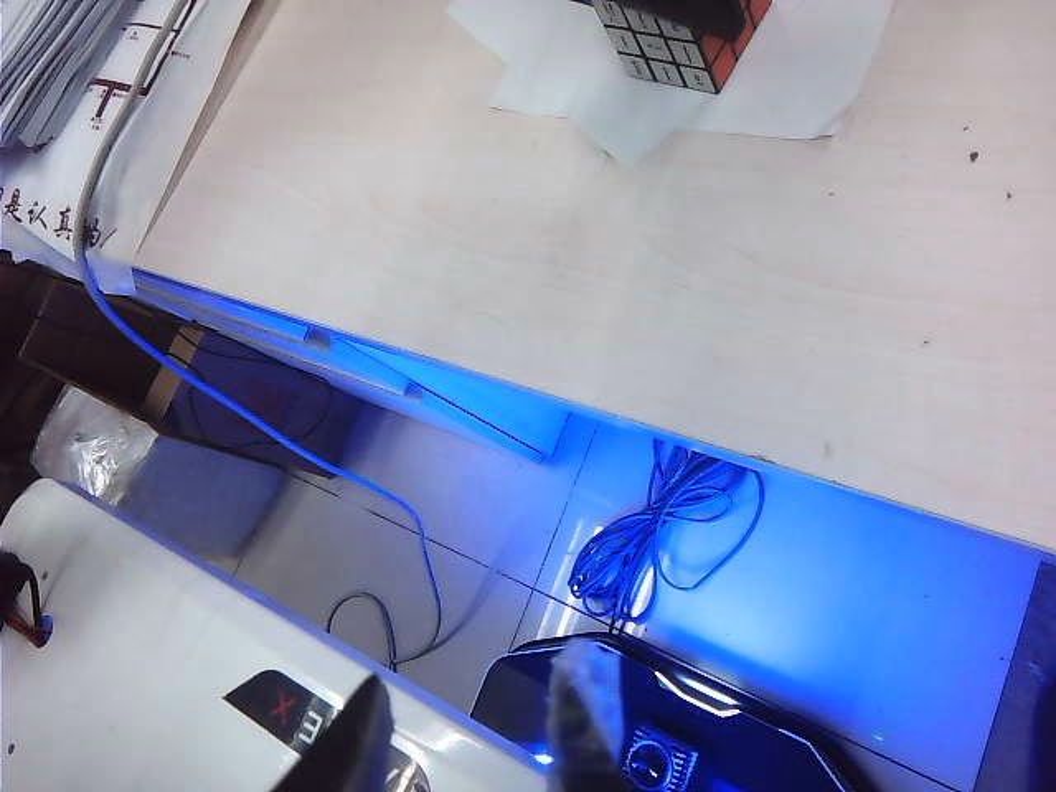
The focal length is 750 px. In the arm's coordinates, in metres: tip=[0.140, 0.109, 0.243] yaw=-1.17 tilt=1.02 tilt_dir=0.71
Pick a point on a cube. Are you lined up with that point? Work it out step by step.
Cube: at (657, 50)
Where the gripper would land, going straight down: (900, 714)
Gap right in the image: about -0.024 m
Gap up in the image: about 0.298 m
Image right, in the arm's axes = (cos(yaw), sin(yaw)) = (cos(-1.17), sin(-1.17)) = (0.390, -0.921)
Image up, in the arm's axes = (-sin(yaw), cos(yaw)) = (0.921, 0.390)
Move = gap right * image right + gap up * image up = -0.024 * (0.390, -0.921) + 0.298 * (0.921, 0.390) = (0.265, 0.138) m
Target = tip + move = (0.140, 0.109) + (0.265, 0.138) = (0.405, 0.247) m
Distance to move = sqrt(0.265^2 + 0.138^2) = 0.299 m
Lined up (within 0.02 m)? 0.299 >= 0.02, so no
